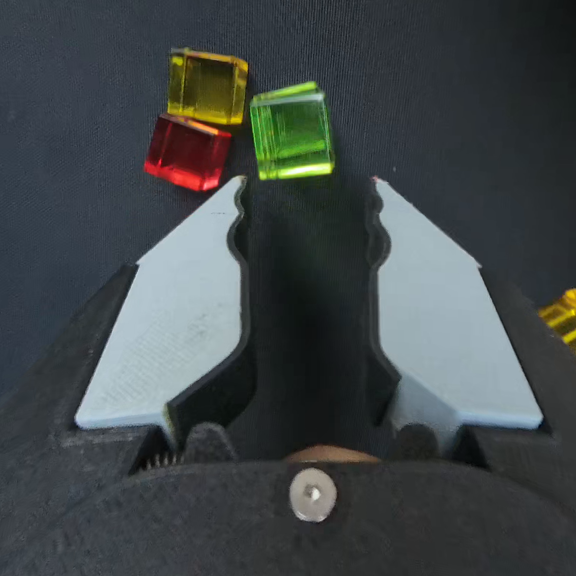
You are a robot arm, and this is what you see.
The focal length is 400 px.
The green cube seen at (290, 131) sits 12.9 centimeters from the camera.
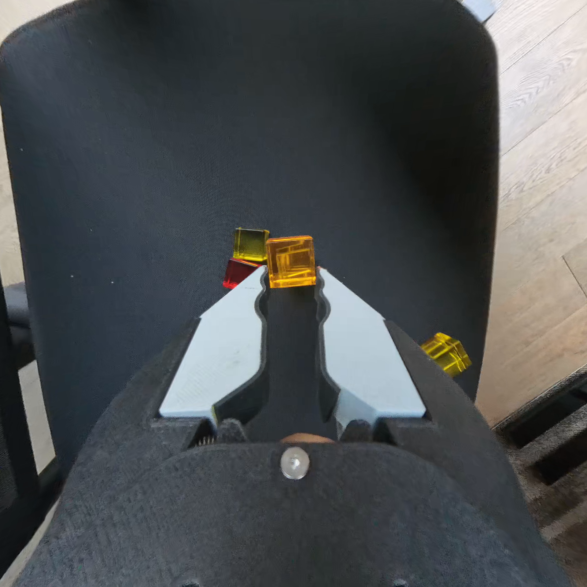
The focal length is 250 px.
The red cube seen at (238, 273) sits 20.4 centimeters from the camera.
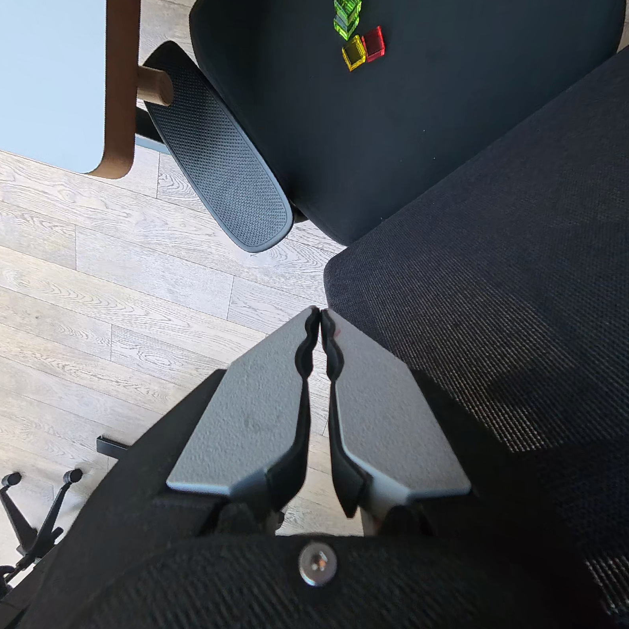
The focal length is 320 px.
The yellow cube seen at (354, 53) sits 48.4 centimeters from the camera.
